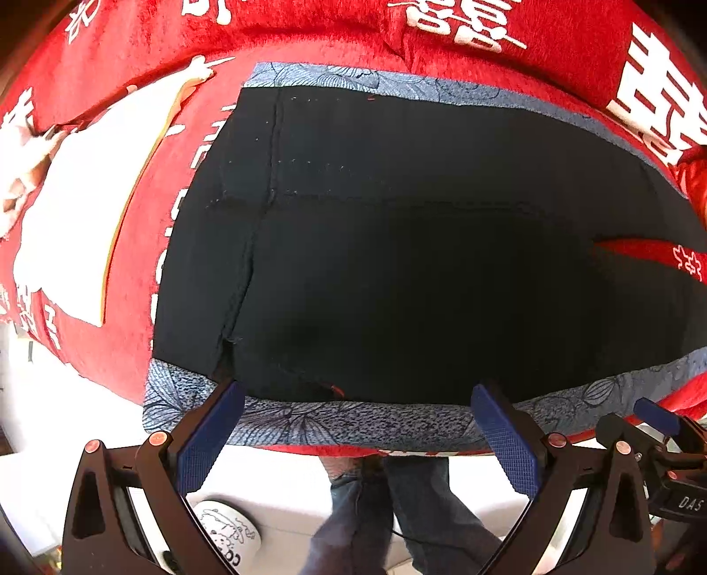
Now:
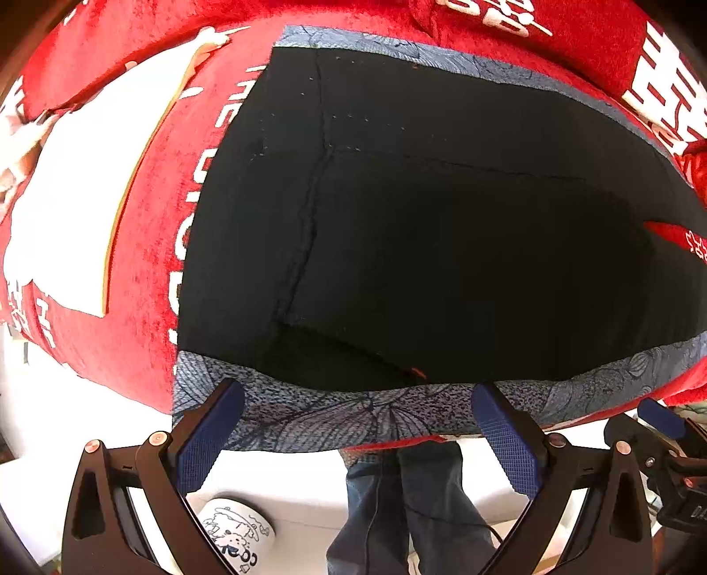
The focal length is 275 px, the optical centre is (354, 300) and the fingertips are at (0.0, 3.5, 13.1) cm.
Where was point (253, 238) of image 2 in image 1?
[208, 270]
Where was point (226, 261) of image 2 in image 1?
[188, 288]
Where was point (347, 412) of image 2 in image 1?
[270, 416]
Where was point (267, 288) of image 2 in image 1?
[216, 312]
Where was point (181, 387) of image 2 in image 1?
[151, 386]
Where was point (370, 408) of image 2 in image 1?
[288, 416]
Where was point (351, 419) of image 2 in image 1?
[271, 423]
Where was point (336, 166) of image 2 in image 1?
[278, 208]
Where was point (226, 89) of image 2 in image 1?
[202, 129]
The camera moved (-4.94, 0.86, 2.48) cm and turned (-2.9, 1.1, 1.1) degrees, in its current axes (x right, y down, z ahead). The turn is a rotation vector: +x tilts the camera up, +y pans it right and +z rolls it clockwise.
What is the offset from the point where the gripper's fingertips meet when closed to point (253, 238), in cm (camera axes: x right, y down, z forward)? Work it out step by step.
Same point in image 1: (208, 270)
Lens distortion: too large to triangulate
Estimated depth ≈ 14.4 cm
Right of the camera ≈ -5.7 cm
Down from the camera ≈ -3.5 cm
Offset = (right, down, depth) - fingertips = (-5.7, -3.5, 14.4) - (0.0, 3.5, 13.1) = (-5.7, -7.0, 1.3) cm
Between the fingers? no
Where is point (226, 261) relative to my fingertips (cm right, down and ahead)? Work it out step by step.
Same point in image 1: (188, 288)
Lens distortion: too large to triangulate
Estimated depth ≈ 14.1 cm
Right of the camera ≈ -7.1 cm
Down from the camera ≈ -2.2 cm
Offset = (right, down, depth) - fingertips = (-7.1, -2.2, 14.1) - (0.0, 3.5, 13.1) = (-7.1, -5.7, 1.0) cm
Between the fingers? no
